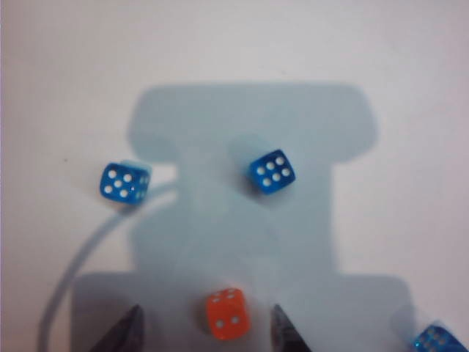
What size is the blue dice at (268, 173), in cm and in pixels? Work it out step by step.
Actual span ~ 1.2 cm
Endpoints: (254, 181), (289, 163)
Span in the image = sqrt((289 - 254)**2 + (181 - 163)**2) = 39 px
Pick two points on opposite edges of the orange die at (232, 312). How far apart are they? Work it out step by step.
Actual span ~ 1.2 cm
Endpoints: (208, 318), (246, 310)
Span in the image = sqrt((246 - 208)**2 + (318 - 310)**2) = 39 px
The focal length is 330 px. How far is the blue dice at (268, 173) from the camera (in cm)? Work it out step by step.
Depth = focal length * actual span / span in the image = 330 * 1.2 / 39 = 10.2 cm
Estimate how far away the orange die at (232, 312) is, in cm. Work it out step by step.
Depth = focal length * actual span / span in the image = 330 * 1.2 / 39 = 10.2 cm
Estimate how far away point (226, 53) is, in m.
0.115
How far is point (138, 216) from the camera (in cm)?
11.6
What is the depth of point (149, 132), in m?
0.115
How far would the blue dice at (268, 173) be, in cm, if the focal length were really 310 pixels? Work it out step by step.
Depth = focal length * actual span / span in the image = 310 * 1.2 / 39 = 9.5 cm
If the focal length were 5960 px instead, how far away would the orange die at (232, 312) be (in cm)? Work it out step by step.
Depth = focal length * actual span / span in the image = 5960 * 1.2 / 39 = 183.4 cm
